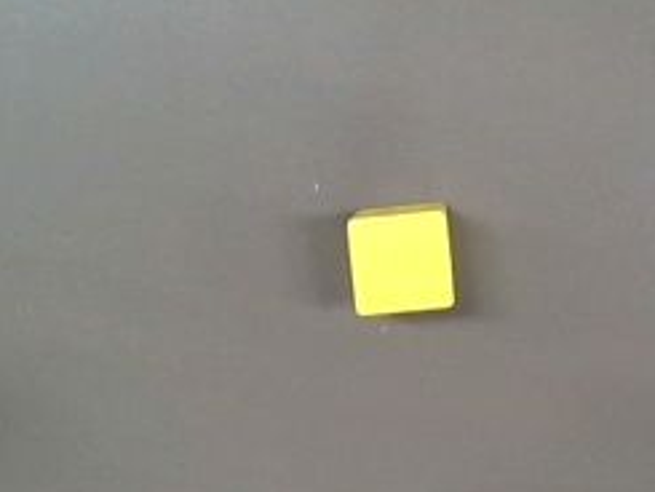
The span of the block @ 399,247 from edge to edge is 1.9 inches.
